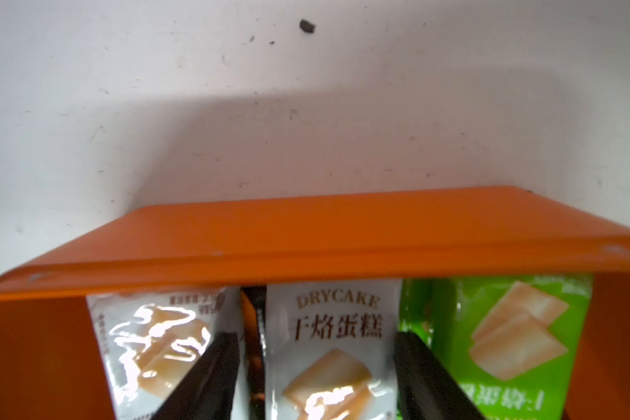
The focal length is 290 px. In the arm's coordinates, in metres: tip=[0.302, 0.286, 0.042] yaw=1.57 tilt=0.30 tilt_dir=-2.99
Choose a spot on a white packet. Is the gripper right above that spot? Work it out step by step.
White packet: at (331, 321)
Going straight down, the gripper lands at: (314, 347)
Error right in the picture ≈ 0.006 m
Error up in the picture ≈ 0.008 m
Picture right, in the arm's axes = (cos(yaw), sin(yaw)) = (cos(1.57), sin(1.57)) = (0.001, 1.000)
Picture up, in the arm's axes = (-sin(yaw), cos(yaw)) = (-1.000, 0.001)
Move = error right × picture right + error up × picture up = 0.006 × (0.001, 1.000) + 0.008 × (-1.000, 0.001) = (-0.008, 0.006) m
New position = tip + move = (0.302, 0.286) + (-0.008, 0.006) = (0.294, 0.292) m
Length of the move = √((-0.008)² + 0.006²) = 0.010 m
Lined up (within 0.02 m)? 0.010 < 0.02, so yes
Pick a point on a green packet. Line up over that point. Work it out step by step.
Green packet: at (507, 323)
Going straight down, the gripper lands at: (314, 347)
Error right in the picture ≈ 0.062 m
Error up in the picture ≈ 0.009 m
Picture right, in the arm's axes = (cos(yaw), sin(yaw)) = (cos(1.57), sin(1.57)) = (0.001, 1.000)
Picture up, in the arm's axes = (-sin(yaw), cos(yaw)) = (-1.000, 0.001)
Move = error right × picture right + error up × picture up = 0.062 × (0.001, 1.000) + 0.009 × (-1.000, 0.001) = (-0.009, 0.062) m
New position = tip + move = (0.302, 0.286) + (-0.009, 0.062) = (0.293, 0.348) m
Length of the move = √((-0.009)² + 0.062²) = 0.063 m
Lined up to begin with (within 0.02 m)? 0.063 ≥ 0.02, so no
